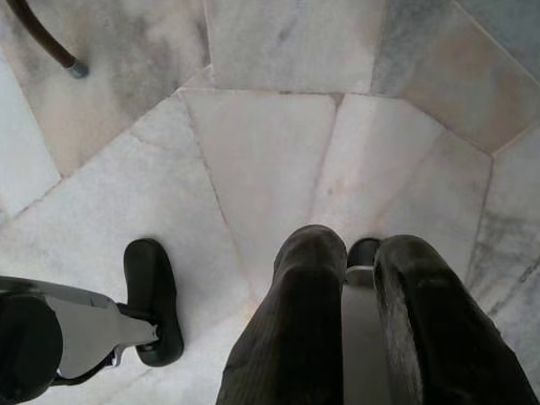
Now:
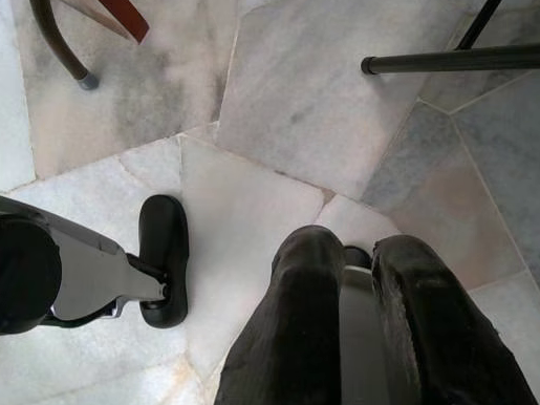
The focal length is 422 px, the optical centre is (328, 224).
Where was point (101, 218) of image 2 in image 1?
[132, 196]
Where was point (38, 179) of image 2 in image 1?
[64, 178]
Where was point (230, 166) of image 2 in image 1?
[235, 102]
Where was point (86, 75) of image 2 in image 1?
[75, 61]
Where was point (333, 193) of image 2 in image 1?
[342, 94]
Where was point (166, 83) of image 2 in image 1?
[151, 45]
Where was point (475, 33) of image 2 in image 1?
out of view
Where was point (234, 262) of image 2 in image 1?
[269, 195]
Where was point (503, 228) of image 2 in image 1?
[521, 70]
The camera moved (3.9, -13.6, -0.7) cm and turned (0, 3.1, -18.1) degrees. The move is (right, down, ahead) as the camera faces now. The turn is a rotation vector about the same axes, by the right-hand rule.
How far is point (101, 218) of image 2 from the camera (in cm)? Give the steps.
Match in image 1: (132, 196)
Lens distortion: small
Without the rotation = (132, 196) rotated by (0, -3.1, 18.1) degrees = (123, 131)
Disparity in y = 131 - 218 = -87 px
Pixels from centre = 131 - 224 = -93 px
Depth = (focal length * move down - pixels from centre * move ahead) / disparity = (422 * (-13.6) - (-93) * (-0.7)) / (-87) = (-5739.2 - 65.1) / (-87) = -5804.3 / (-87) = 66.7 cm
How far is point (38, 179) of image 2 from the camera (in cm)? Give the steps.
Match in image 1: (64, 178)
Lens distortion: small
Without the rotation = (64, 178) rotated by (0, -3.1, 18.1) degrees = (60, 90)
Disparity in y = 90 - 179 = -89 px
Pixels from centre = 90 - 224 = -134 px
Depth = (focal length * move down - pixels from centre * move ahead) / disparity = (422 * (-13.6) - (-134) * (-0.7)) / (-89) = (-5739.2 - 93.8) / (-89) = -5833 / (-89) = 65.5 cm
